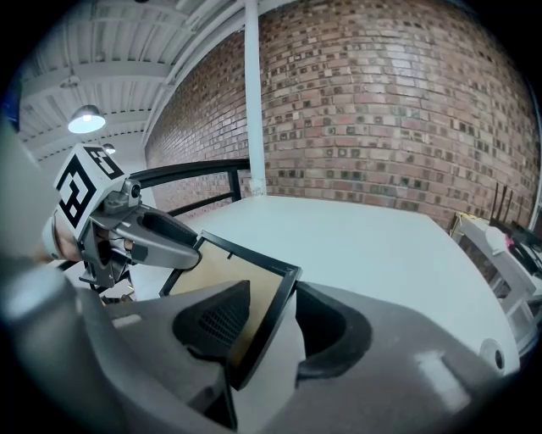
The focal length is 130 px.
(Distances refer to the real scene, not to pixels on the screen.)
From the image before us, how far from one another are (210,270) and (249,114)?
0.84m

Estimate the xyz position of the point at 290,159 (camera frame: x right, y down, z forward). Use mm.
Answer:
(110, -381, 772)

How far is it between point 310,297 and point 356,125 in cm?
79.9

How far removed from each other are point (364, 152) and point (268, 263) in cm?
75.1

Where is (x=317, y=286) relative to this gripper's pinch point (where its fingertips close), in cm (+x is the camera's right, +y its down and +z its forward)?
(4.0, -0.3, -2.1)

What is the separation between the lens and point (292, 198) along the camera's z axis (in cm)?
58.1

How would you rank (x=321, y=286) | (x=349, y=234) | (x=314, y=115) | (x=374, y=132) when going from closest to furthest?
(x=321, y=286)
(x=349, y=234)
(x=374, y=132)
(x=314, y=115)

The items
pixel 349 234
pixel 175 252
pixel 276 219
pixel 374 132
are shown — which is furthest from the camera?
pixel 374 132

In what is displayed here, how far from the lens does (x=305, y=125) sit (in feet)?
2.09

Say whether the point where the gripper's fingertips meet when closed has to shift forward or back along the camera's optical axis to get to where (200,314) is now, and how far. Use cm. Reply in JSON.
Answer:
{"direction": "back", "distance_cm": 6.0}

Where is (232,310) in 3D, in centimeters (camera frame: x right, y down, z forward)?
(-2.7, 6.2, 7.4)

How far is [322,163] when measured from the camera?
2.230 ft

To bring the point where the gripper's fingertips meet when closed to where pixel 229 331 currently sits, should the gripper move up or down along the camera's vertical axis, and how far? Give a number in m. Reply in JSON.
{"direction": "down", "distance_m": 0.024}

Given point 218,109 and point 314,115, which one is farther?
point 218,109

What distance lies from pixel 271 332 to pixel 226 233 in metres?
0.26

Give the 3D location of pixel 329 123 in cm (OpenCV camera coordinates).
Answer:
(30.6, -52.5, 57.0)

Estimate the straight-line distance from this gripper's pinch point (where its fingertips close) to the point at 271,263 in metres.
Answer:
0.01

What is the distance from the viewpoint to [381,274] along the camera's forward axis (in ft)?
0.51

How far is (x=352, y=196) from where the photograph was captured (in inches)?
25.81

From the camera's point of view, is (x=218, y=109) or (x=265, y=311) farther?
(x=218, y=109)

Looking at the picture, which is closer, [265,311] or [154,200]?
[265,311]

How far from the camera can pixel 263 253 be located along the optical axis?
234 millimetres

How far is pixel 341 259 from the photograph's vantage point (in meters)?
0.20

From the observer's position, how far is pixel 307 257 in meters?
0.22

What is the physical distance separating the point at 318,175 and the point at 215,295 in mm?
783

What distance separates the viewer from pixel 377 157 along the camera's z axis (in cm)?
51.2

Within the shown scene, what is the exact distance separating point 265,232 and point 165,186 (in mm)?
3010
